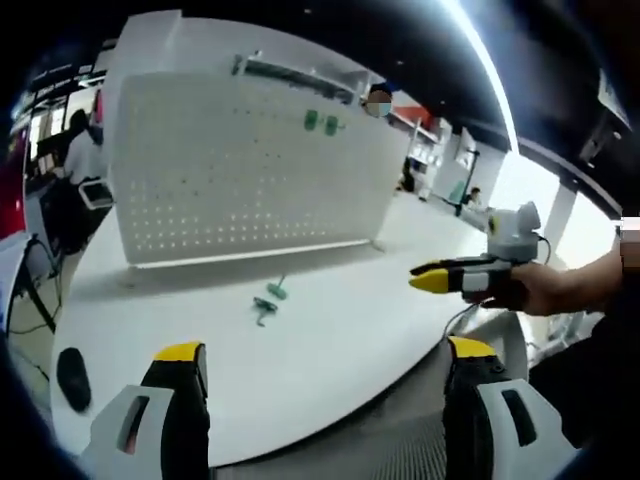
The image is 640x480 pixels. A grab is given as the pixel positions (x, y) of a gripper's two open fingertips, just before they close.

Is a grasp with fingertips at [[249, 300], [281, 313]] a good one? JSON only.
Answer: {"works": true}

